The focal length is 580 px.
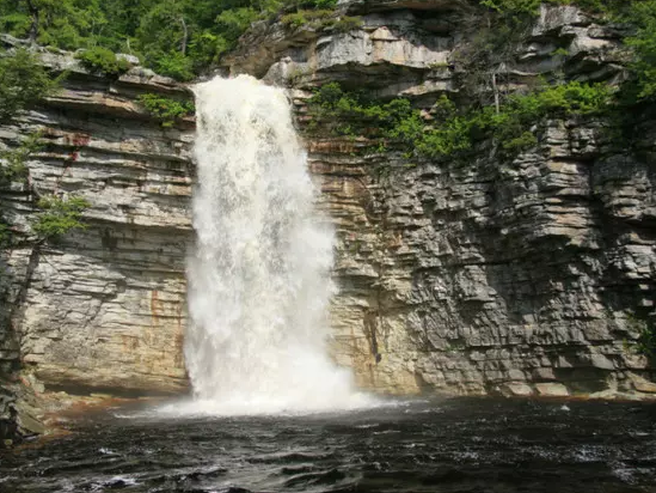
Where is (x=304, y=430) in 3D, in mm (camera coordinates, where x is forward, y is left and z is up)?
(13633, 559, -4303)

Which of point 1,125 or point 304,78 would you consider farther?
point 304,78

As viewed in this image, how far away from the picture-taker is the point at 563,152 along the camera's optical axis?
19.1m

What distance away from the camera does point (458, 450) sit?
11.0 meters

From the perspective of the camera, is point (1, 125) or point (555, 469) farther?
point (1, 125)

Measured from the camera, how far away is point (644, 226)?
59.9 ft

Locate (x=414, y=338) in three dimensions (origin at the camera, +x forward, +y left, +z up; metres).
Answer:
(22.17, -3.29, -3.50)

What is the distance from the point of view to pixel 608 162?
18673 millimetres

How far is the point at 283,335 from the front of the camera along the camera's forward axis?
2182 centimetres

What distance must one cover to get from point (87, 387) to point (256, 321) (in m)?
6.43

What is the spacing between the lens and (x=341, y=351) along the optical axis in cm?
2269

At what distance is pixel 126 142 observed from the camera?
2153cm

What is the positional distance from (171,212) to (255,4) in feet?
62.9

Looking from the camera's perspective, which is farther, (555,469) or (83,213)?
(83,213)

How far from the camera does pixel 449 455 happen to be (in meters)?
10.6

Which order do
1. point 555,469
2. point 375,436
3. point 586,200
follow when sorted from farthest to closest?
point 586,200
point 375,436
point 555,469

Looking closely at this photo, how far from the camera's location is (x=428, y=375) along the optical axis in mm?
21547

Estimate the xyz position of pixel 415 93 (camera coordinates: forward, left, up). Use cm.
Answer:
(2403, -362, 632)

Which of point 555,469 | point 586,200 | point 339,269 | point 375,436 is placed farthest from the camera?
point 339,269

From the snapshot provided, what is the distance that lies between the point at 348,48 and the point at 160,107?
7.98m

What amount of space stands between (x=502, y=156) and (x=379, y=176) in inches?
194

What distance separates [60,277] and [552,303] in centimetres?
1718

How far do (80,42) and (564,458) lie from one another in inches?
1221
